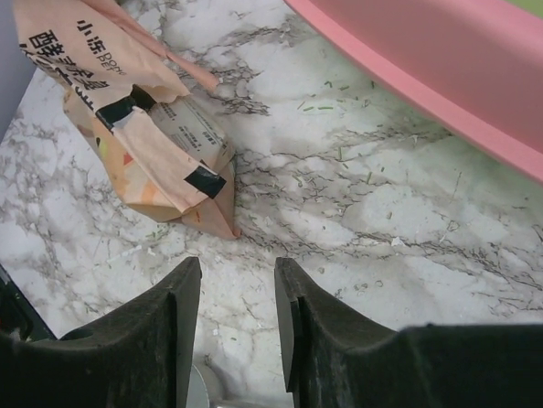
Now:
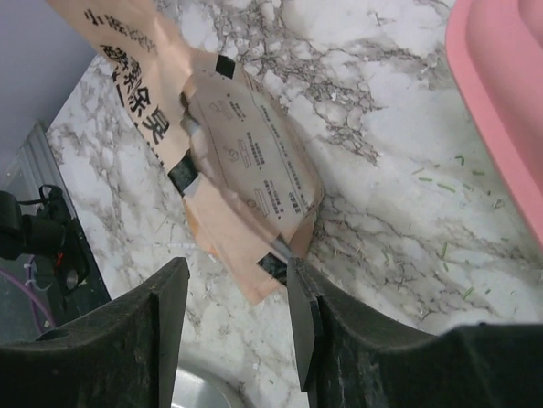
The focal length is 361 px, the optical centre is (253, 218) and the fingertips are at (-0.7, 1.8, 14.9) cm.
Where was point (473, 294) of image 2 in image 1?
[373, 176]
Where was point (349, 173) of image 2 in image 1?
[249, 129]
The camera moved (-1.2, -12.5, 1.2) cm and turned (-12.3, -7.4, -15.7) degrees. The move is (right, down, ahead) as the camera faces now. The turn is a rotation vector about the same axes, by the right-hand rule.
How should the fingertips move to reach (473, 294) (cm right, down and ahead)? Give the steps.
Match in image 1: (373, 176)
Lens distortion: small
With the camera's turn undone = (373, 176) rotated by (12.3, 7.4, 15.7) degrees = (452, 135)
Shift in y = 135 - 294 = -159 px
Pixels from centre = 135 - 218 = -83 px
Depth = (focal length * move down - pixels from centre * move ahead) / shift = (361 * (-12.5) - (-83) * 1.2) / (-159) = (-4512.5 - (-99.6)) / (-159) = -4412.9 / (-159) = 27.8 cm
Right of the camera ~ 17.2 cm
Down from the camera ~ 5.9 cm
Offset = (right, down, depth) - fingertips = (17.2, 5.9, 27.8) - (-0.7, 1.8, 14.9) = (17.9, 4.1, 12.9) cm
If I closed now, would that point be between the fingertips? no
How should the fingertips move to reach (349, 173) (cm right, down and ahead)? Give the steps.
Match in image 1: (249, 129)
Lens distortion: small
With the camera's turn undone = (249, 129) rotated by (12.3, 7.4, 15.7) degrees = (335, 49)
Shift in y = 49 - 173 = -124 px
Pixels from centre = 49 - 218 = -169 px
Depth = (focal length * move down - pixels from centre * move ahead) / shift = (361 * (-12.5) - (-169) * 1.2) / (-124) = (-4512.5 - (-202.8)) / (-124) = -4309.7 / (-124) = 34.8 cm
Right of the camera = (x - centre x) * depth / focal length = (349 - 253) * 34.8 / 361 = 9.3 cm
Down from the camera = (y - centre y) * depth / focal length = (173 - 218) * 34.8 / 361 = -4.3 cm
Offset = (right, down, depth) - fingertips = (9.3, -4.3, 34.8) - (-0.7, 1.8, 14.9) = (10.0, -6.1, 19.9) cm
If I closed now, would that point be between the fingertips? no
